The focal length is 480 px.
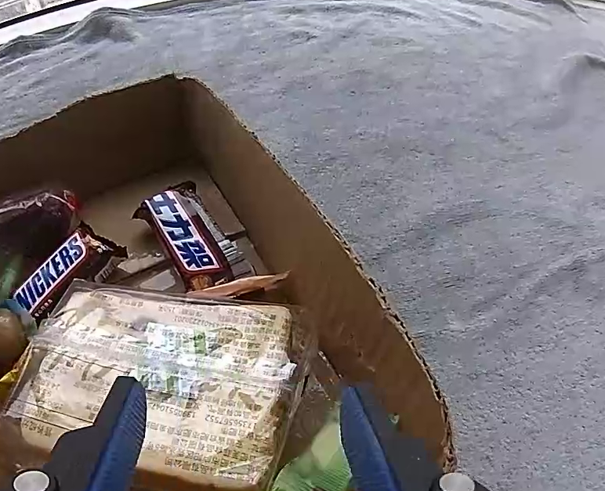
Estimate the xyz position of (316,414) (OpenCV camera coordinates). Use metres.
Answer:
(0.007, 0.067, 0.186)

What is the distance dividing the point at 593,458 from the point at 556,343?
2.54 inches

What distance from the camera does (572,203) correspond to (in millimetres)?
294

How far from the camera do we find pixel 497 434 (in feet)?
0.64

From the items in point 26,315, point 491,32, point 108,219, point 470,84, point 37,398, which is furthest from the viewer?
point 491,32

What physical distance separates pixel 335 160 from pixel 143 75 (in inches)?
8.16

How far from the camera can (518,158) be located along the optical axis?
321mm

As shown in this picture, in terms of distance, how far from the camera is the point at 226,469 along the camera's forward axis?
14.9cm

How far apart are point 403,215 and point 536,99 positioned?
207mm

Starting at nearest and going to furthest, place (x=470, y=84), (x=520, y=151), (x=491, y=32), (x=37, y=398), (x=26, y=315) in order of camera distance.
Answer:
1. (x=37, y=398)
2. (x=26, y=315)
3. (x=520, y=151)
4. (x=470, y=84)
5. (x=491, y=32)

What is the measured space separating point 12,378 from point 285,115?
258 millimetres

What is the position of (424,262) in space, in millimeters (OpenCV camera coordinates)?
(67, 9, 260)

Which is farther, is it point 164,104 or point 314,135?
point 314,135

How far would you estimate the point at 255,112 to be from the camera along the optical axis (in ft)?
1.16

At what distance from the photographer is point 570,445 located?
0.19 metres

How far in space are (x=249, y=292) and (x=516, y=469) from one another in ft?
0.50

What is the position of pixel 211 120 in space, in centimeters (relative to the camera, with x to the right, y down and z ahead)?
(-5.1, -7.2, 26.8)

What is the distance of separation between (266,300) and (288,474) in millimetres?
103

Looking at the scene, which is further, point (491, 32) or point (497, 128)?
point (491, 32)

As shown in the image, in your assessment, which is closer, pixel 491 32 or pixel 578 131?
pixel 578 131

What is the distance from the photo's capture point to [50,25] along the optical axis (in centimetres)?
47.7

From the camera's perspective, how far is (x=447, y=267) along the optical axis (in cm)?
25.8

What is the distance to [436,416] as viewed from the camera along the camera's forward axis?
146mm
